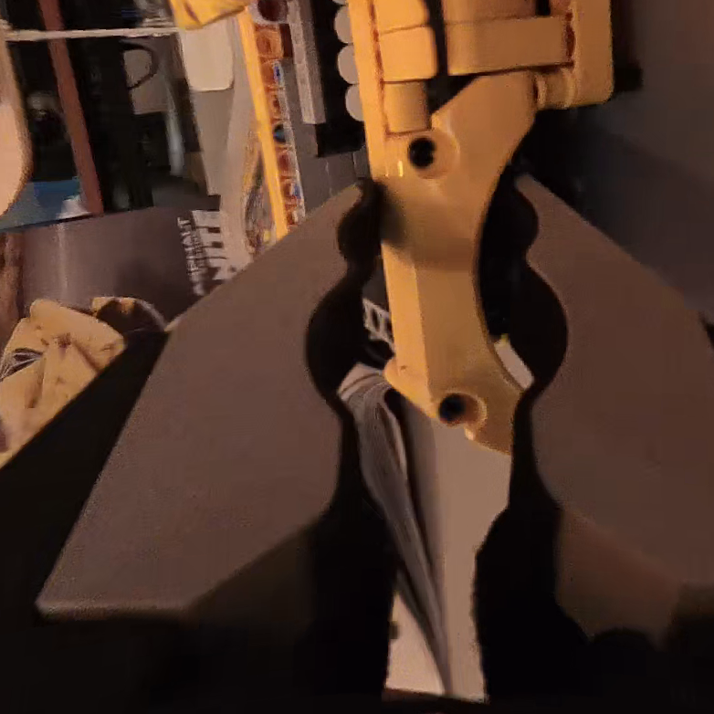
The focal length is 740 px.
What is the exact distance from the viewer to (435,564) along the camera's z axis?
1.017ft

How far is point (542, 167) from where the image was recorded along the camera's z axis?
153 mm

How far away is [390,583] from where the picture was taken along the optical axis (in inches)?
12.27

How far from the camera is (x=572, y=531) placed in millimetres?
71

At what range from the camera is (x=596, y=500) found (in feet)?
0.238

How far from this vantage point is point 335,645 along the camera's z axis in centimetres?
30.7
